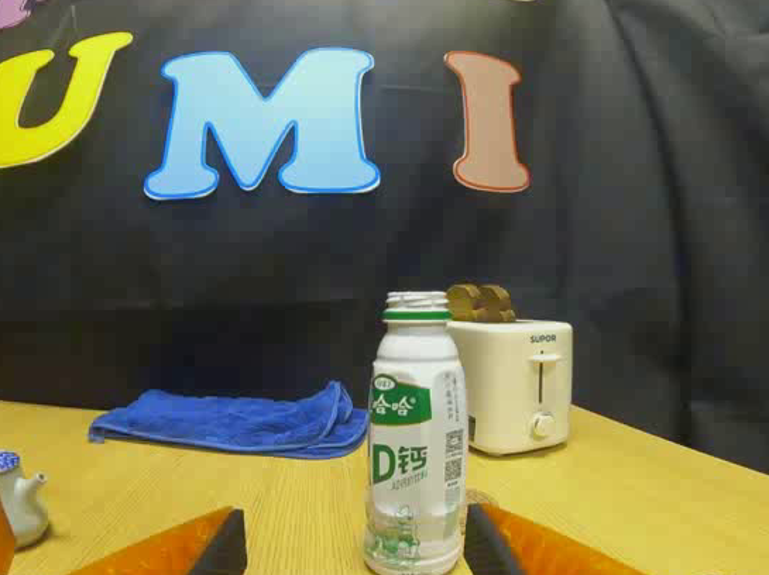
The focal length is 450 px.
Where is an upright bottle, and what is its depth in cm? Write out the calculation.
Pixel: (416, 451)
Opposite edges: (367, 435), (467, 439)
Span in pixels = √((467 - 367)² + (439 - 435)²) = 100 px
Physical span ≈ 5.8 cm
Distance = focal length × physical span / span in pixels = 450 × 5.8 / 100 = 26.1 cm
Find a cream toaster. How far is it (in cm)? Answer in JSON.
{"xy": [519, 384], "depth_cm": 46.1}
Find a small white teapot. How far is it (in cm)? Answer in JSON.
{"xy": [28, 513], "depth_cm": 23.5}
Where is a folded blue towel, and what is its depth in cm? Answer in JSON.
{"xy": [233, 423], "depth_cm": 52.4}
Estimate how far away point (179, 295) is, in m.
0.629
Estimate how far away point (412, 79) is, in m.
0.664
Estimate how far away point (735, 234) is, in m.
0.531
